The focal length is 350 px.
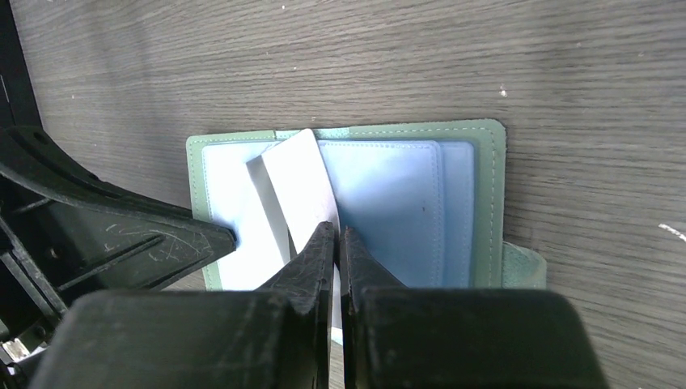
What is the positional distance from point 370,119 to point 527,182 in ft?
0.202

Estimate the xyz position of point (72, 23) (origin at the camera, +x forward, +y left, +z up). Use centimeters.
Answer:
(26.0, 20.5, 12.9)

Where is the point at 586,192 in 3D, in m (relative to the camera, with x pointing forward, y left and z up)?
(0.104, -0.073, 0.001)

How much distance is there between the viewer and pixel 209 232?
7.16 inches

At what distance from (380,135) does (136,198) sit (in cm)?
13.6

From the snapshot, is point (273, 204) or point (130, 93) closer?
point (273, 204)

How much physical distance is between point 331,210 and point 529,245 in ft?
0.254

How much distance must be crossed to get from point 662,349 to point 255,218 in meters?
0.165

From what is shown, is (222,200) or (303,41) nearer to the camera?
(303,41)

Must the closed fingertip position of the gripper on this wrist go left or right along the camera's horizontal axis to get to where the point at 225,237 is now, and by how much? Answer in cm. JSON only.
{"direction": "left", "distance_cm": 6.1}

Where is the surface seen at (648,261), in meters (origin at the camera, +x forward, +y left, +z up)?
(0.100, -0.087, -0.019)

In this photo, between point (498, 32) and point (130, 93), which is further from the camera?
point (130, 93)

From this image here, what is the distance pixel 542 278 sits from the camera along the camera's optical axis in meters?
0.116

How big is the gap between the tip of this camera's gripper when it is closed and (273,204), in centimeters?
4.4

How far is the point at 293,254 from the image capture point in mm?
175

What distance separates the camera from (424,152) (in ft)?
0.406

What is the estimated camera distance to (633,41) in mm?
91

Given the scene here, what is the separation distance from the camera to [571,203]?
0.351 ft

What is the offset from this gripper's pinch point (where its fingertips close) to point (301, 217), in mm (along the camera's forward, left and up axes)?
(14, 17, 7)

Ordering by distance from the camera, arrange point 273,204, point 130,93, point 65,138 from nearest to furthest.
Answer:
point 273,204
point 130,93
point 65,138

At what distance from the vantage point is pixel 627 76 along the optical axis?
3.68 inches

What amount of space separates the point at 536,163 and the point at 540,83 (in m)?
0.024

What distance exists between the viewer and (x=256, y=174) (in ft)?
0.576

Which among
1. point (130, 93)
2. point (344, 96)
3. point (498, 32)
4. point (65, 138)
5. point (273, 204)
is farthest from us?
point (65, 138)

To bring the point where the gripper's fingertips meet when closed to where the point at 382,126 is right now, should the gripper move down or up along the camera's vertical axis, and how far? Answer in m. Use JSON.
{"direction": "up", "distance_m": 0.044}

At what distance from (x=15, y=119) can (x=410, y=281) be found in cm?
39.4

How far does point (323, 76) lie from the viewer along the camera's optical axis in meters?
0.147
